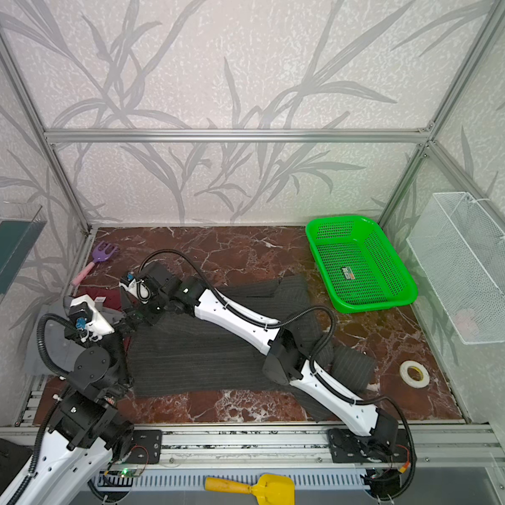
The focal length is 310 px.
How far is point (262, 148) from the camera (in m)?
1.035
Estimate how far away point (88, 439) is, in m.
0.520
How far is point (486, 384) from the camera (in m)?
0.805
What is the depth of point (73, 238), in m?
1.228
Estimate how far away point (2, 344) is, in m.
0.821
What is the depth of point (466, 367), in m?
0.868
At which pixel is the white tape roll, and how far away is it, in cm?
(406, 365), 88.4 cm
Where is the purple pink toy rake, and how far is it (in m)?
(100, 254), 1.147 m
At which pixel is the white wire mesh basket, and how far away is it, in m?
(485, 297), 0.779 m
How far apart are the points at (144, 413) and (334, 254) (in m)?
0.821
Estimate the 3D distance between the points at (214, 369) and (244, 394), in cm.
10.8
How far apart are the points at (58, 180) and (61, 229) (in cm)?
17.4
